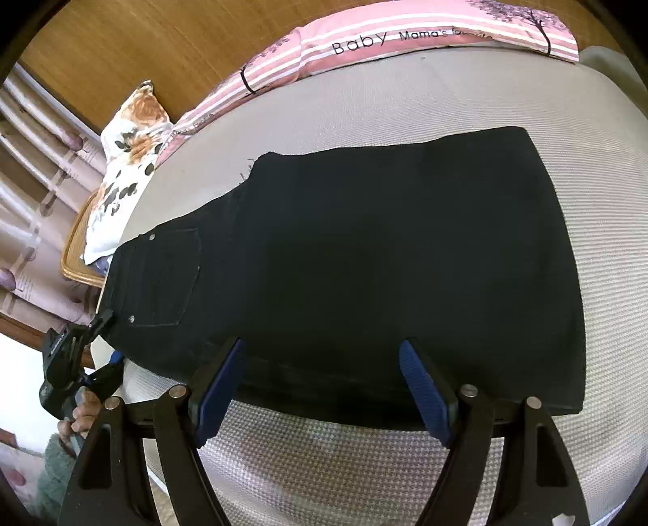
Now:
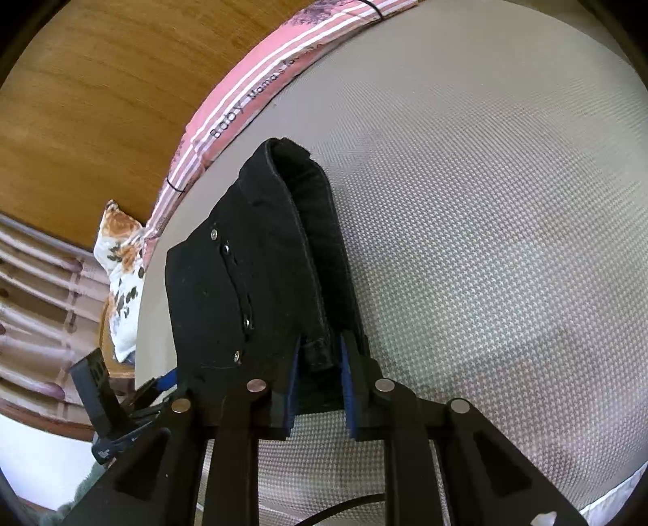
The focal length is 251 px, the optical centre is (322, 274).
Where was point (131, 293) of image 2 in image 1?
[129, 189]
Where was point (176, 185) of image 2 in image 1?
[251, 82]
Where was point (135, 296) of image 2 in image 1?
[133, 194]
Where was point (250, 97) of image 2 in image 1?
[400, 36]
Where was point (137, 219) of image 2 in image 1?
[167, 110]
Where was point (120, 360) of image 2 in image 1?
[87, 262]
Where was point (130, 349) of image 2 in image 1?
[104, 252]
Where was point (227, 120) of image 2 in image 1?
[360, 43]
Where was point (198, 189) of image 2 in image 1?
[281, 96]
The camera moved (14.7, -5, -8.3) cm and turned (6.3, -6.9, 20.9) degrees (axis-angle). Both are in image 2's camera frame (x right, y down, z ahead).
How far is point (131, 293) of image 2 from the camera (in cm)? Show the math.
In image 1: (129, 189)
Lens distortion: too large to triangulate
Estimated depth ≈ 75.4 cm
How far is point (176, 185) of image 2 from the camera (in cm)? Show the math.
In image 1: (251, 82)
Lens distortion: too large to triangulate
Estimated depth ≈ 51.5 cm
